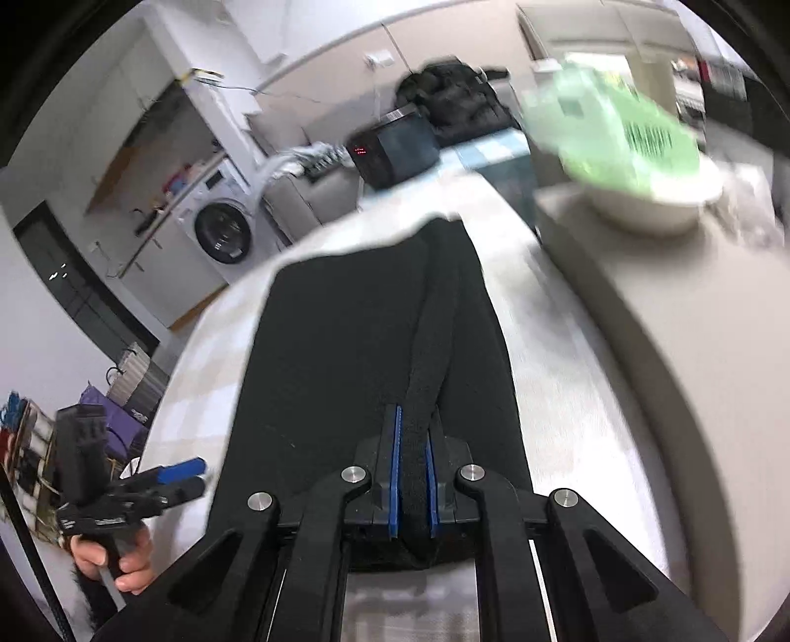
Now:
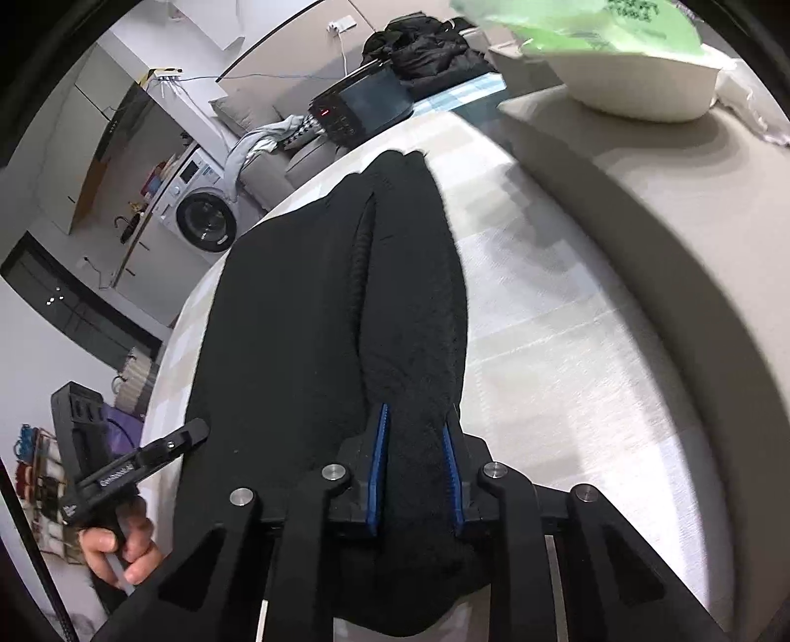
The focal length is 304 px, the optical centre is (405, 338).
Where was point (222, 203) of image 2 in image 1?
[242, 217]
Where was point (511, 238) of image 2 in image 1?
[531, 307]
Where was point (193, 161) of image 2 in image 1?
[219, 170]
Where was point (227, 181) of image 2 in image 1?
[251, 197]
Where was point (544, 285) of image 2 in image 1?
[553, 347]
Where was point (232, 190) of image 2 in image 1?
[255, 206]
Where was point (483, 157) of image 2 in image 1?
[512, 232]
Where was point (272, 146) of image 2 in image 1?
[299, 170]
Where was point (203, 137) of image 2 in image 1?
[233, 147]
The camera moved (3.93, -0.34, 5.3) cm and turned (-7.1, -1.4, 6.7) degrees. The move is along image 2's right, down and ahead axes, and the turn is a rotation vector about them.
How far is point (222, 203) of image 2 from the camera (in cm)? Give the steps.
Same point in image 1: (242, 217)
Lens distortion: too large to triangulate
Estimated depth ≈ 158.2 cm
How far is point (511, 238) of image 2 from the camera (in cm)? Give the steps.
Same point in image 1: (531, 307)
Lens distortion: too large to triangulate
Estimated depth ≈ 17.7 cm
